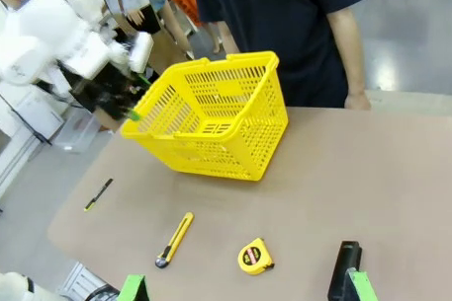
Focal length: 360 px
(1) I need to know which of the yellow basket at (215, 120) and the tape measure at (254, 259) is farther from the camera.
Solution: The yellow basket is further away.
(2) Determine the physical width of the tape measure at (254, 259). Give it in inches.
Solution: Approximately 2.4 in.
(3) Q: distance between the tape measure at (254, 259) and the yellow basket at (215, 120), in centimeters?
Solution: About 47.4 cm, straight-line.
